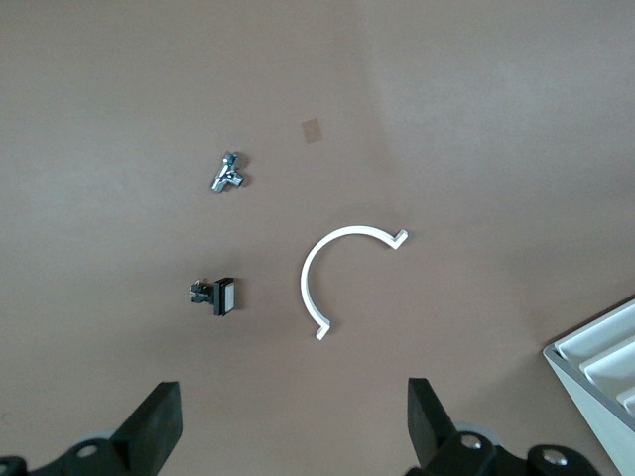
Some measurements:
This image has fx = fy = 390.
Prompt: Can you tell if the surface at 428,110 is closer to the camera than the surface at 279,446? (Y/N)
Response: Y

Prompt: Is the surface at 548,249 less than 30 cm out from the lens? (Y/N)
Response: N

Prompt: Need depth of the surface at 454,73 from the camera. Give it in cm.
Response: 51.2 cm

Prompt: Estimate how far from the lens the surface at 294,308 is. Give it in cm.
Response: 57.6 cm

Prompt: Depth estimate for the surface at 589,295, please. Give it in cm.
Response: 54.5 cm

Prompt: How far away from the viewer does the surface at 29,46 sit (cm)?
Response: 54.0 cm

